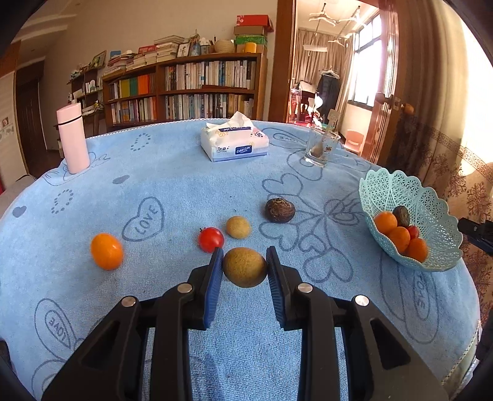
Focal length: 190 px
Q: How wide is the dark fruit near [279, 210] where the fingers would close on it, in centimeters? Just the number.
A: 3.9
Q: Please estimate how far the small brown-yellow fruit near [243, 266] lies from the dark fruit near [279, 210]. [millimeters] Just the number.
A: 138
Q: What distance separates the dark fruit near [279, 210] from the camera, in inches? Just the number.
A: 9.2
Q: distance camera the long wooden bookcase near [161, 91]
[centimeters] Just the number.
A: 124.1
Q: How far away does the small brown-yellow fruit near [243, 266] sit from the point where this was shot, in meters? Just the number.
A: 0.105
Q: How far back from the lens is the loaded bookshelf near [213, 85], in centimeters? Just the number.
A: 115.7
